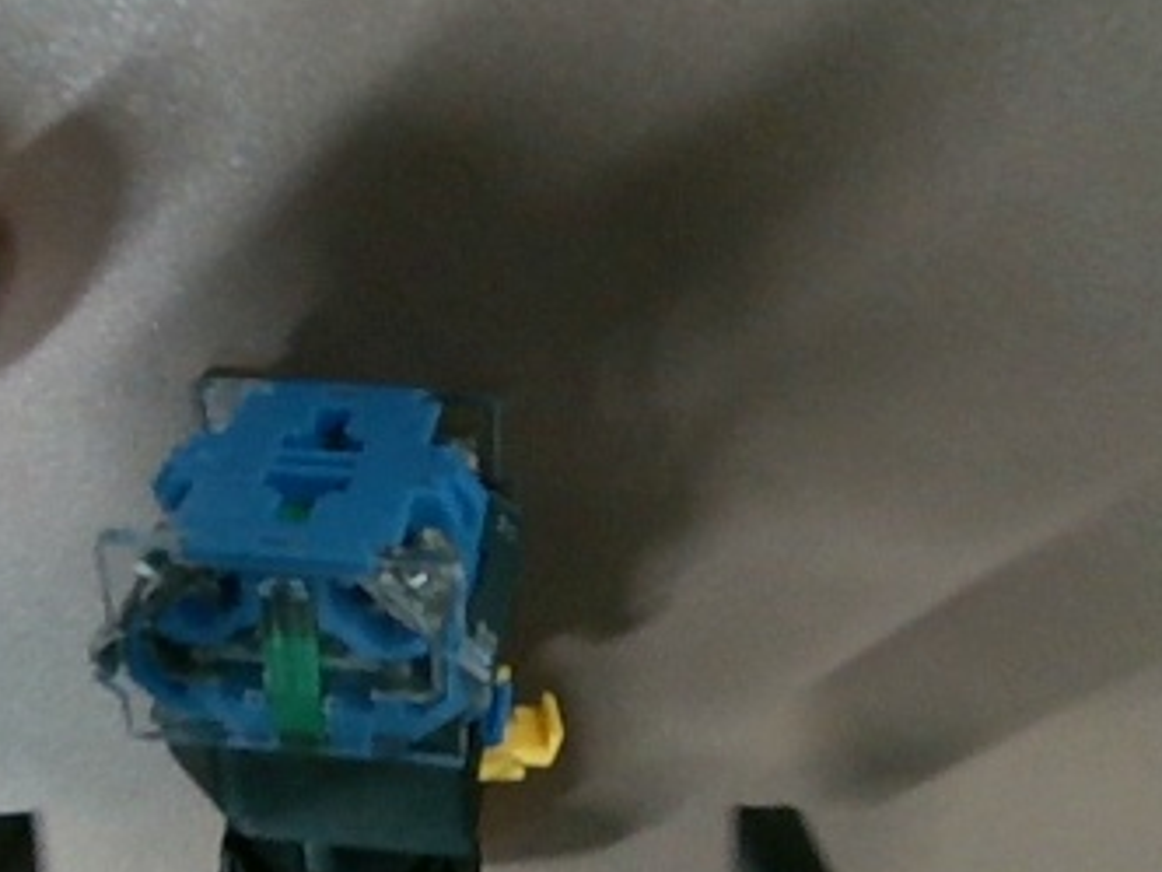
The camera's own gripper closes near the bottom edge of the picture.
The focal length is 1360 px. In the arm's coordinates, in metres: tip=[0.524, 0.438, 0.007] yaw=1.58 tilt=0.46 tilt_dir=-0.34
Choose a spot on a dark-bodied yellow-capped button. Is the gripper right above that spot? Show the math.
Dark-bodied yellow-capped button: at (348, 737)
Where the gripper would land: (388, 849)
Error right in the picture: about 0.001 m
Error up in the picture: about 0.041 m
Picture right, in the arm's axes = (cos(yaw), sin(yaw)) = (cos(1.58), sin(1.58)) = (-0.009, 1.000)
Picture up, in the arm's axes = (-sin(yaw), cos(yaw)) = (-1.000, -0.009)
Move = error right * picture right + error up * picture up = 0.001 * (-0.009, 1.000) + 0.041 * (-1.000, -0.009) = (-0.041, 0.001) m
Target = tip + move = (0.524, 0.438) + (-0.041, 0.001) = (0.483, 0.439) m
Length of the move = sqrt((-0.041)^2 + 0.001^2) = 0.041 m
Lined up (within 0.02 m)? 0.041 >= 0.02, so no
